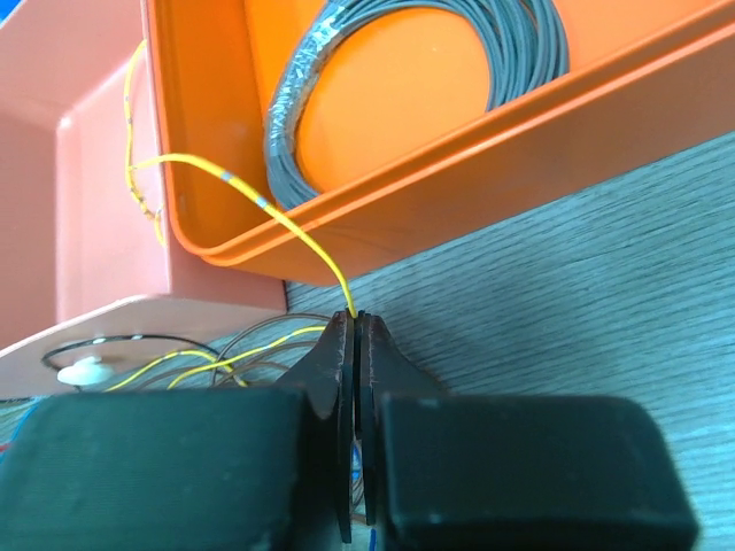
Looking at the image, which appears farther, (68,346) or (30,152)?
(30,152)

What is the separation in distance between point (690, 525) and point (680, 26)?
87mm

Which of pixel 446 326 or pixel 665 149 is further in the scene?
pixel 446 326

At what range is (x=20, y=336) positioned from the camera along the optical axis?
0.256 m

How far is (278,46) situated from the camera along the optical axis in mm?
214

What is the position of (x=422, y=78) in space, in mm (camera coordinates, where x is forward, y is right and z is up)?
(172, 20, 75)

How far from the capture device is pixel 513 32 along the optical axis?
0.483 ft

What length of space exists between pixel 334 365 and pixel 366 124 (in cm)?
11.5

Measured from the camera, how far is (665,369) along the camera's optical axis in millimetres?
119

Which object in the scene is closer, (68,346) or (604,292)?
(604,292)

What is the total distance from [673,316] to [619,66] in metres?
0.071

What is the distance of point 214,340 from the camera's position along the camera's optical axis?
7.94 inches

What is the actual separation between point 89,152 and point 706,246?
335 mm

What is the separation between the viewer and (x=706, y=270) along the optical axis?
0.388ft

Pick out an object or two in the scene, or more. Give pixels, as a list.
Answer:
- grey coiled ring (425, 70)
- thin yellow cable (286, 223)

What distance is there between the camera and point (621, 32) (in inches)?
5.36

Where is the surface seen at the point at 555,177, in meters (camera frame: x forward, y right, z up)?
(0.125, 0.052, 0.027)

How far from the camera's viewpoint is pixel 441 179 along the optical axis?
0.112 metres
